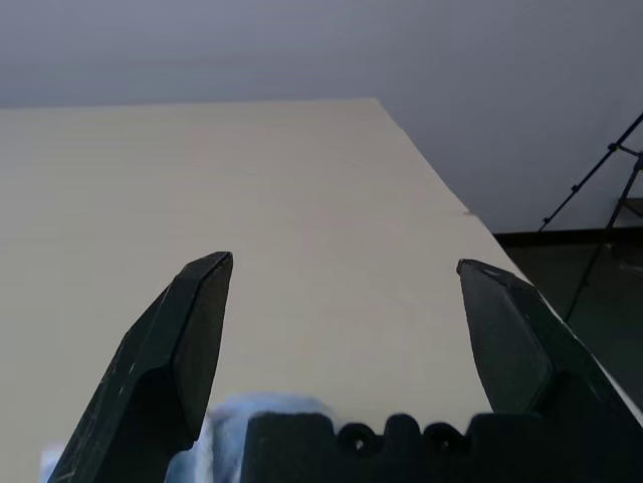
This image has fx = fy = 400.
| farther target (the spot at pixel x=209, y=342, the spot at pixel x=578, y=422) | spot at pixel x=209, y=342 |
| greater camera distance (the spot at pixel x=480, y=330, the spot at pixel x=574, y=408) | spot at pixel x=480, y=330 |
| lens-to-spot at pixel x=210, y=366 distance (inches) | 4.0 |
